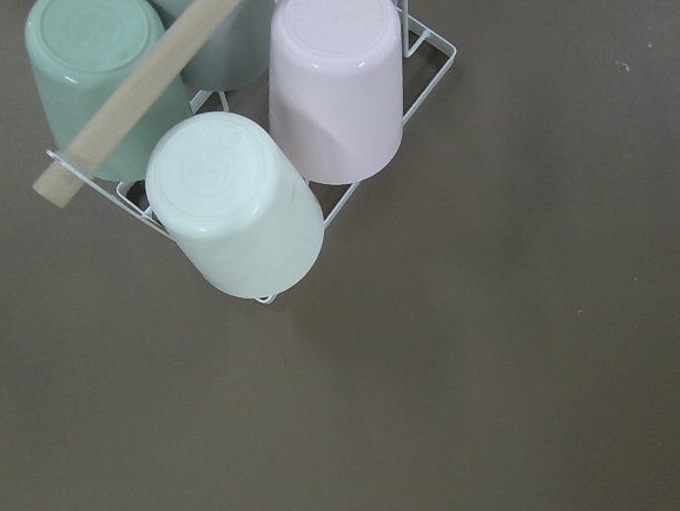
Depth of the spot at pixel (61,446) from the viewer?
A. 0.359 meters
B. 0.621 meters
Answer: A
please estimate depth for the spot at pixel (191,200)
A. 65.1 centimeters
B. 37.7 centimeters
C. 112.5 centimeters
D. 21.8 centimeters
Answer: D
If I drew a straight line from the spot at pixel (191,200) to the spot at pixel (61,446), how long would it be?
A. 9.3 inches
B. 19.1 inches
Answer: A
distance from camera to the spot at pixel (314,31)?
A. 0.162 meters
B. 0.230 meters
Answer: B
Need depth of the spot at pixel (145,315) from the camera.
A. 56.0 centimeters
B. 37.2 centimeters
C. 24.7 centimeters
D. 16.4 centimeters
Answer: B
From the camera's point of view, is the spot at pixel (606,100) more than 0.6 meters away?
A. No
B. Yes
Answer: A
